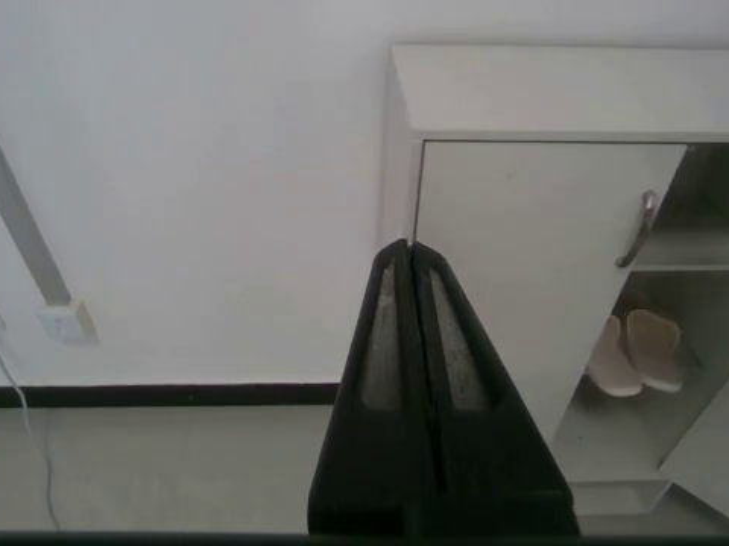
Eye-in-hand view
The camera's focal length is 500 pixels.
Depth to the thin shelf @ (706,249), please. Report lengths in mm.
692 mm
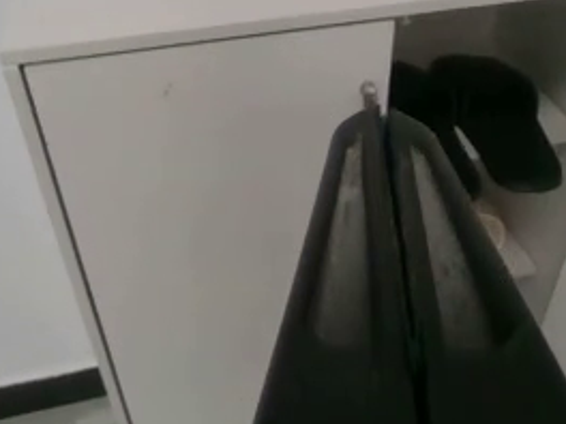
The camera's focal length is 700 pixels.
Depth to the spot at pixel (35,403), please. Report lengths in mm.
1128 mm
